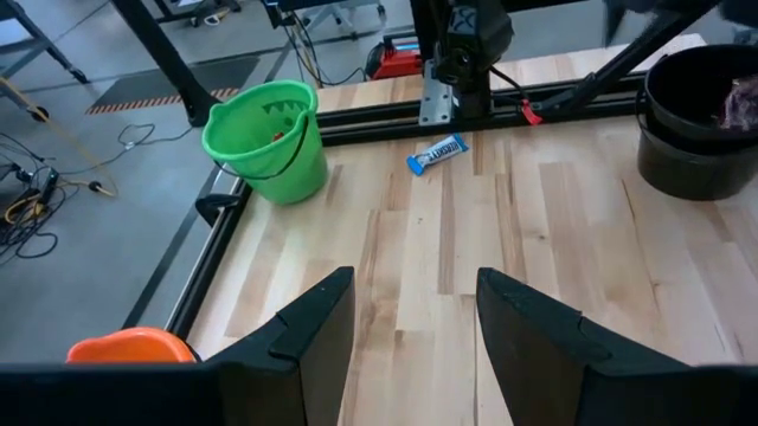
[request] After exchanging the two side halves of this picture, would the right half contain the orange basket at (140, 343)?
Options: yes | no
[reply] yes
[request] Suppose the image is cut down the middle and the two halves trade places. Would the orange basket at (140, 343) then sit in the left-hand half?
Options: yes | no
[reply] no
